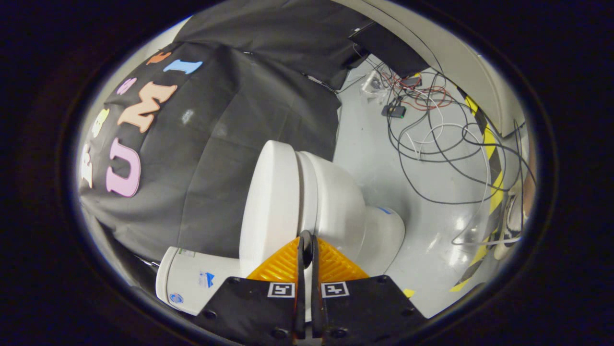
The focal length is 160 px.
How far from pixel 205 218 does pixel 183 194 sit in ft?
0.52

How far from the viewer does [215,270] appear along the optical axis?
33.1cm

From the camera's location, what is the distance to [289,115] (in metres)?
0.80

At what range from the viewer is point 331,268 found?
3.55 inches

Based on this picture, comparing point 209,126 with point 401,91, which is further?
point 209,126

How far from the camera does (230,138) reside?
639mm

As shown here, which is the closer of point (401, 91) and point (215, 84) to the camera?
point (401, 91)

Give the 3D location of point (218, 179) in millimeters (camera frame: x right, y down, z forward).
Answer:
(-404, 1, 605)

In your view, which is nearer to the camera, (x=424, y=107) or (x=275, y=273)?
(x=275, y=273)

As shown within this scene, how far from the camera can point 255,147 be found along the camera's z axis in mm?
703

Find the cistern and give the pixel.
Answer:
(192, 281)

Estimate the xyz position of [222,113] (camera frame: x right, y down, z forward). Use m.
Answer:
(-0.432, -0.367, 0.614)

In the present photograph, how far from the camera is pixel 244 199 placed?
661mm

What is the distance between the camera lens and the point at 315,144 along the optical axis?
2.864 ft

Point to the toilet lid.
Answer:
(269, 202)

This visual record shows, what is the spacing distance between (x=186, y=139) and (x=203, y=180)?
237 mm

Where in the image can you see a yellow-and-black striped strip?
(490, 136)

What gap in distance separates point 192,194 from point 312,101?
2.953 feet

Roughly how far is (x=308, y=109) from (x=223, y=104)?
19.57 inches

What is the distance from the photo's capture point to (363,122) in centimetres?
69.4
